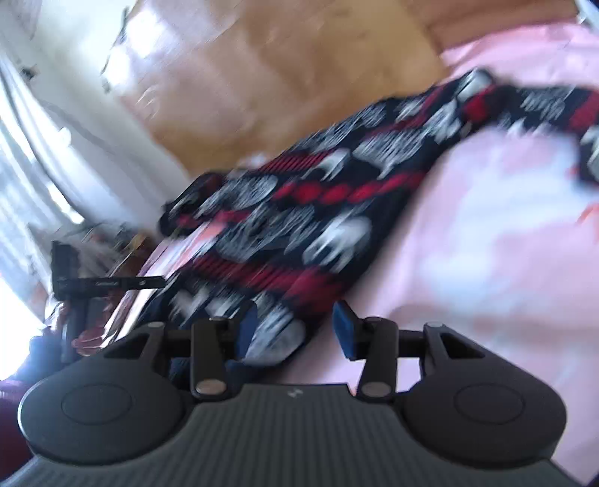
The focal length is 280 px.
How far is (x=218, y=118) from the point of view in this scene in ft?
2.145

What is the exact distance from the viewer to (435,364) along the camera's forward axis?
6.6cm

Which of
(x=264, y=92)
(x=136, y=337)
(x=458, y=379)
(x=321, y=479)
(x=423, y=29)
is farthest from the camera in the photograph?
(x=264, y=92)

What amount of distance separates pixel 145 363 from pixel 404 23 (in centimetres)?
54.6

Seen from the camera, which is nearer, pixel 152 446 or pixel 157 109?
pixel 152 446

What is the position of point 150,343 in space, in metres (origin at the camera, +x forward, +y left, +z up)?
(0.073, 0.046, -0.030)

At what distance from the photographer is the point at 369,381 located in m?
0.060

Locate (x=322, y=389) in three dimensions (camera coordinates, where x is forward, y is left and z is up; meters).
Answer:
(0.058, -0.005, -0.032)

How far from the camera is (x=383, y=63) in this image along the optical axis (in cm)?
41.8

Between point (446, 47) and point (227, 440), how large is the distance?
21.75 inches

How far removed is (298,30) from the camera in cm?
42.4

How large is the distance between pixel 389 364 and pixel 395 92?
52.7 cm

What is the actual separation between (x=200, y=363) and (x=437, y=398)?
59 mm

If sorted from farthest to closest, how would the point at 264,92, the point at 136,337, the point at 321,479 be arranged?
1. the point at 264,92
2. the point at 136,337
3. the point at 321,479

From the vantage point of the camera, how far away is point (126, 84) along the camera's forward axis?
55.8 centimetres

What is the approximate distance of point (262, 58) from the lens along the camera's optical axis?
497mm

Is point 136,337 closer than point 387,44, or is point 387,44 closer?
point 136,337

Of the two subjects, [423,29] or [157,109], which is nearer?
[423,29]

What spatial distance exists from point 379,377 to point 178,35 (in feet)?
2.368

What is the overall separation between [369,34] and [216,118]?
437 mm

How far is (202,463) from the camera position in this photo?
0.114 ft

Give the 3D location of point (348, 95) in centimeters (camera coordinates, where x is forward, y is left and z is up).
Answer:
(50.4, -9.7, 30.6)

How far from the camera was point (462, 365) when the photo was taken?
0.060 metres
